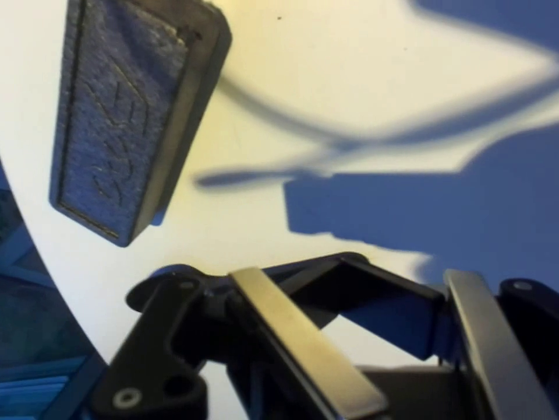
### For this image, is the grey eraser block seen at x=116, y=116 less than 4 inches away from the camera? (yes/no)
no

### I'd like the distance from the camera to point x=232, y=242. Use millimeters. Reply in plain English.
The distance from the camera to point x=232, y=242 is 234 millimeters.

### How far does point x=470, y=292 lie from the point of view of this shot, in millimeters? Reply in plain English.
From where the picture was taken, point x=470, y=292 is about 117 millimeters away.

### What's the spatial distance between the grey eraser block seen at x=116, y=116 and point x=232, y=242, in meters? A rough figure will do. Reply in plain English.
As the crow flies, the grey eraser block seen at x=116, y=116 to point x=232, y=242 is 0.09 meters.

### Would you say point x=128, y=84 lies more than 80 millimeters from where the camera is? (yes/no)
yes

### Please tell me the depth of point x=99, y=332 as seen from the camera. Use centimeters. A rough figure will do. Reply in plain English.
Point x=99, y=332 appears at a camera distance of 34 centimeters.

